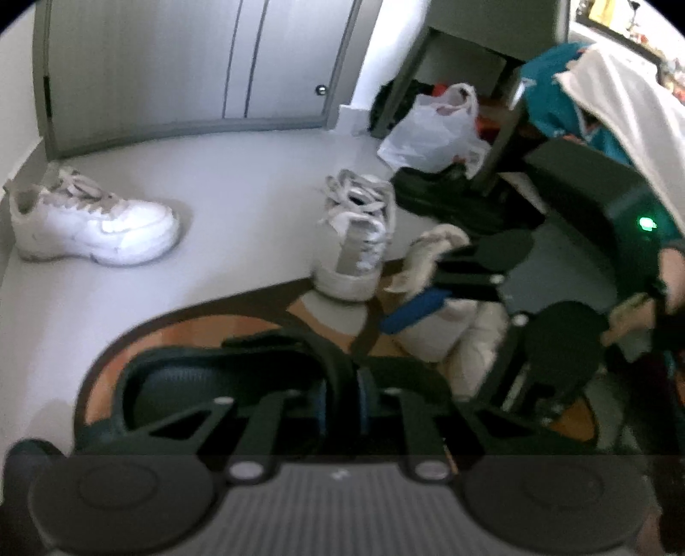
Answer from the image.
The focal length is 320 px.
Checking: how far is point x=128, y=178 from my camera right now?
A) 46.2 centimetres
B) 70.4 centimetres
A) 46.2 centimetres
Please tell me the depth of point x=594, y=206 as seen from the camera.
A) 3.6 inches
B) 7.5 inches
A) 3.6 inches
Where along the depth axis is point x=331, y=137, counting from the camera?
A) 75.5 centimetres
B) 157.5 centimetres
A) 75.5 centimetres
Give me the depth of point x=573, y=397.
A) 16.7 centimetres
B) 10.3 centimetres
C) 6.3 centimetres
B) 10.3 centimetres
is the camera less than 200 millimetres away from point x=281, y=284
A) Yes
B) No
B) No
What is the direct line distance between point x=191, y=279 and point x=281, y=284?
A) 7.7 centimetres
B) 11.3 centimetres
B) 11.3 centimetres
